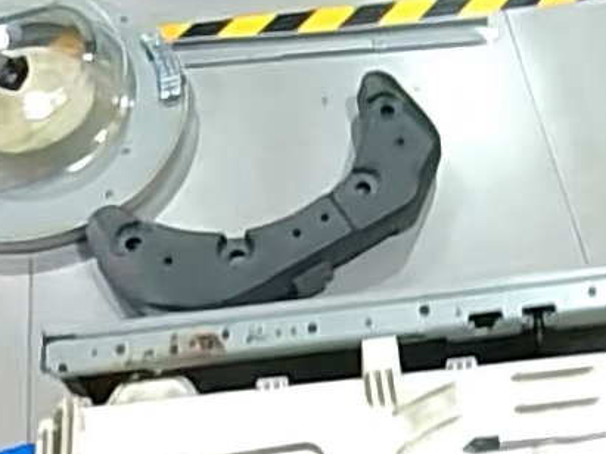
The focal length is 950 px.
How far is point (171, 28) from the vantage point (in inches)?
54.34

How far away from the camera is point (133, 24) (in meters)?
1.358

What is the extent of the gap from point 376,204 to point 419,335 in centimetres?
78.9

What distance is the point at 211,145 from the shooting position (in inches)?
52.62

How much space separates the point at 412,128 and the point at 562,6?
1.063 ft

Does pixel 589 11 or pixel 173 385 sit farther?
pixel 589 11

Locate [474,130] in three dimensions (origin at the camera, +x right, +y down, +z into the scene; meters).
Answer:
(0.250, -0.141, 1.358)

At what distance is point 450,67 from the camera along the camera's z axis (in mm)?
1376

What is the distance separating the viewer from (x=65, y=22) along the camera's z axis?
134.3 centimetres

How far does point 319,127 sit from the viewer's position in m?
1.331

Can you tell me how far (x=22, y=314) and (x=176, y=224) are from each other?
0.747ft

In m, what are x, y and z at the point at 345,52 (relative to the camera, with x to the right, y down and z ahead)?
(0.063, -0.255, 1.371)

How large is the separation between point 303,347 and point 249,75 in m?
0.952

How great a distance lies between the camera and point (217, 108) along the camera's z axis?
4.442 feet

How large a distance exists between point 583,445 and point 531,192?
92.7 centimetres

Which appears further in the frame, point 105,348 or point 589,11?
point 589,11

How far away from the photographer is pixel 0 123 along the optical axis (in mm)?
1309

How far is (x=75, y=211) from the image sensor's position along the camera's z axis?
1.276m

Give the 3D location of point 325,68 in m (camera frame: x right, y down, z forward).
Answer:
(0.033, -0.230, 1.366)

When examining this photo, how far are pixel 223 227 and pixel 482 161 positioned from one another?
0.388 m
